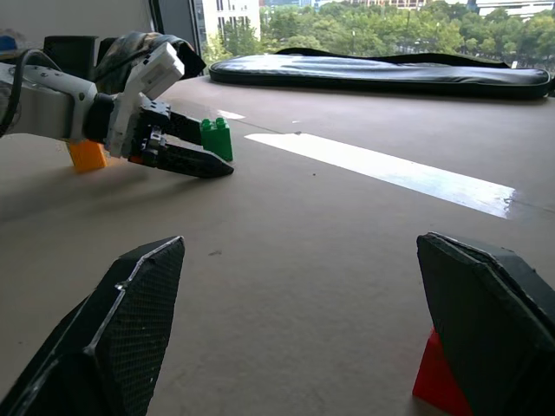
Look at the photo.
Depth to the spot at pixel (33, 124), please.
Around 0.305 metres
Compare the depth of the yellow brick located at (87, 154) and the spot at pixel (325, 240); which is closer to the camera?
The spot at pixel (325, 240)
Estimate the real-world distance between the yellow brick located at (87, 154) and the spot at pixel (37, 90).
Around 0.089 metres
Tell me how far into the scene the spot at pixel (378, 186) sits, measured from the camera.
Around 0.308 metres
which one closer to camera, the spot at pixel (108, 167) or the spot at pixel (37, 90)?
The spot at pixel (37, 90)
